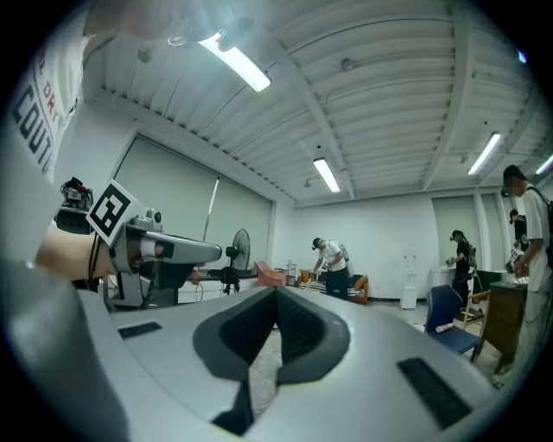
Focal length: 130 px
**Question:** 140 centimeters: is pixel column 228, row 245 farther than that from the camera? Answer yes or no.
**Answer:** yes

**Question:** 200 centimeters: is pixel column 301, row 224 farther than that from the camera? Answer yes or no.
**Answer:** yes

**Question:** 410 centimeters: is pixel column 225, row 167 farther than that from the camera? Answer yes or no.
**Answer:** no

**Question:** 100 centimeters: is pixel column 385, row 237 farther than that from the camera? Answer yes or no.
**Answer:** yes

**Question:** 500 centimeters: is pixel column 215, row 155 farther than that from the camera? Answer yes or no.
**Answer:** no

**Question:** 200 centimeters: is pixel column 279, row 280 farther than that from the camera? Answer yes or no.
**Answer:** yes

